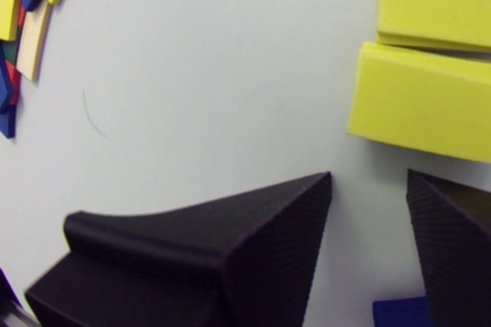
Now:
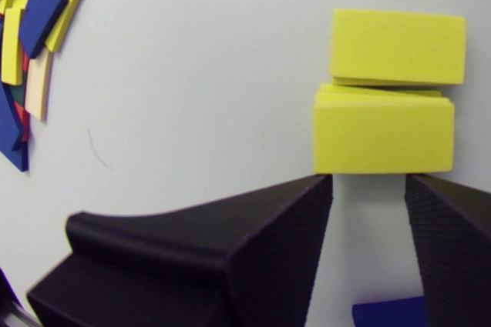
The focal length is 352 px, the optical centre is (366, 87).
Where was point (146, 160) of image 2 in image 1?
[147, 127]
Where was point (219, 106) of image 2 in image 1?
[237, 66]
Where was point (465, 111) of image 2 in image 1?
out of view
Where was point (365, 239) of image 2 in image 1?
[394, 226]
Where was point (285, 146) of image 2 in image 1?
[312, 115]
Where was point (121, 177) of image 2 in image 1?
[116, 146]
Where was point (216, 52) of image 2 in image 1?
[240, 6]
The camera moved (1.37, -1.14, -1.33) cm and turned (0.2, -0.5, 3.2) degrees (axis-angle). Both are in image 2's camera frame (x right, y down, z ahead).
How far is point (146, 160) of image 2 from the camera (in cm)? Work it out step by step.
In image 1: (147, 127)
Lens distortion: too large to triangulate
Depth by eye ≈ 12.8 cm
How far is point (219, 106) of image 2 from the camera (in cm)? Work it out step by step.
In image 1: (237, 66)
Lens distortion: too large to triangulate
Depth by eye ≈ 12.5 cm
